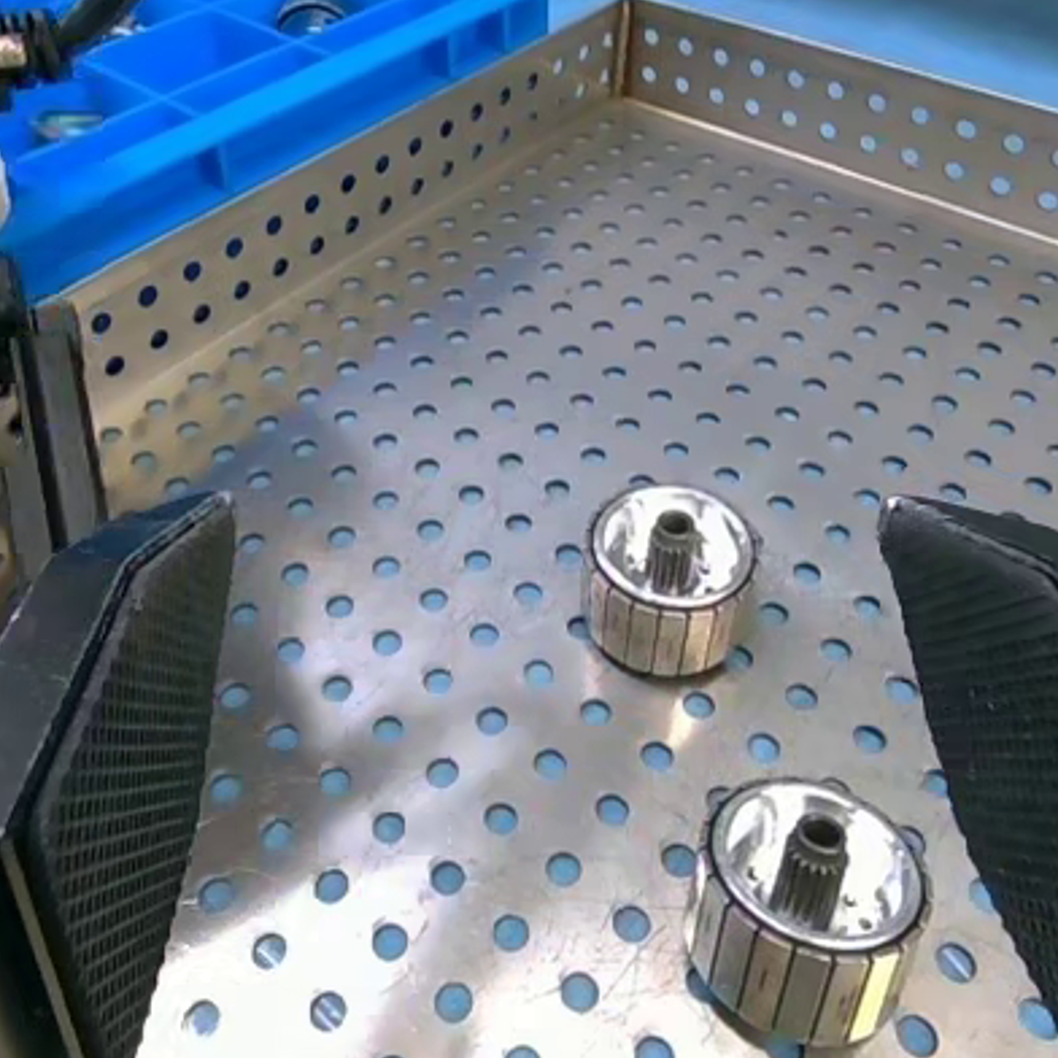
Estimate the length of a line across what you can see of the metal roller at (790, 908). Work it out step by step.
Real size ~ 3.3 cm
Edges: (697, 886), (917, 938)
Apparent size = sqrt((917 - 697)**2 + (938 - 886)**2) = 226 px
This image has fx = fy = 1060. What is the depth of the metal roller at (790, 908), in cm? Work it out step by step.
Depth = focal length * real size / apparent size = 1060 * 3.3 / 226 = 15.5 cm
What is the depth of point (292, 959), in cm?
18.5
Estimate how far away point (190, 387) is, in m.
0.298
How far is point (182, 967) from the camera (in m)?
0.184
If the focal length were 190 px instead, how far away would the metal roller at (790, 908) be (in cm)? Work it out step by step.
Depth = focal length * real size / apparent size = 190 * 3.3 / 226 = 2.8 cm
